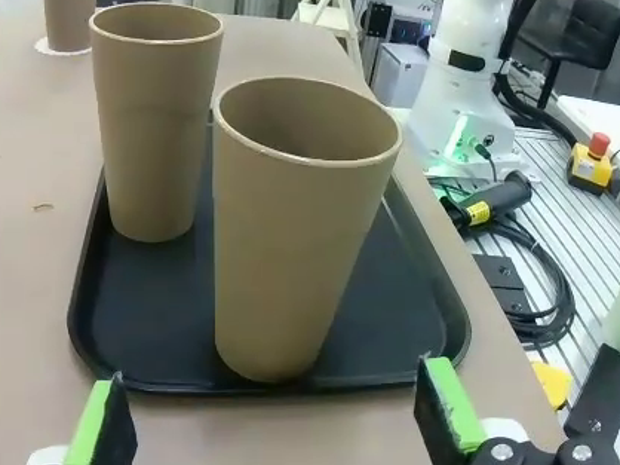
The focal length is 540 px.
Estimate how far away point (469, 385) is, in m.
0.31
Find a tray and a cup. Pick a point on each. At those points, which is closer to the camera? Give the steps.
Tray: pixel (143, 296), depth: about 33.5 cm
Cup: pixel (156, 51), depth: about 28.8 cm
Compare the depths: 28.8 < 33.5
Closer: cup
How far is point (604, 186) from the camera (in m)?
0.85
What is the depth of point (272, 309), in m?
0.24
